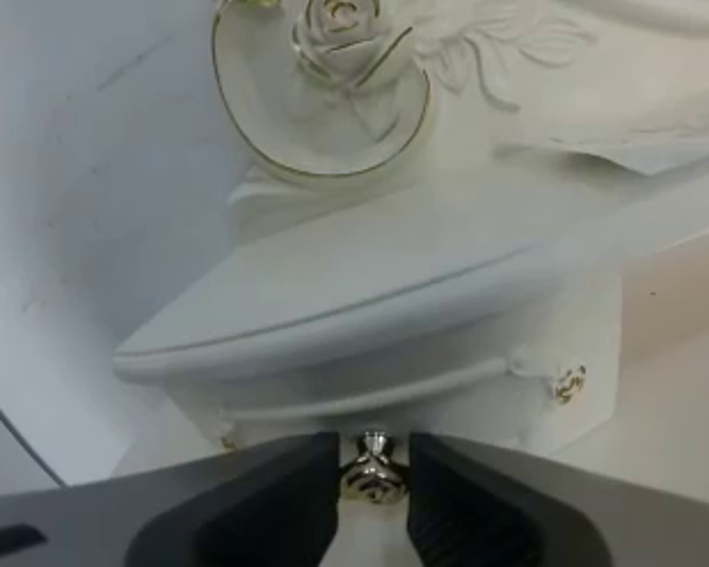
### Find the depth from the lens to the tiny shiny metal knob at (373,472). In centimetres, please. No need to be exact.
11 centimetres

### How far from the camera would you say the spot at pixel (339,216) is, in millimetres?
194 millimetres

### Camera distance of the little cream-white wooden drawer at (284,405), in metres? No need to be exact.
0.12 metres

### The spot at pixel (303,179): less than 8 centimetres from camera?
no

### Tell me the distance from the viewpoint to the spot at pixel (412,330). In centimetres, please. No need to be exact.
8 centimetres

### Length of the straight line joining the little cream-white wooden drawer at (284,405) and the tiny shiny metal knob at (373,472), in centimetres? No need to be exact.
4 centimetres

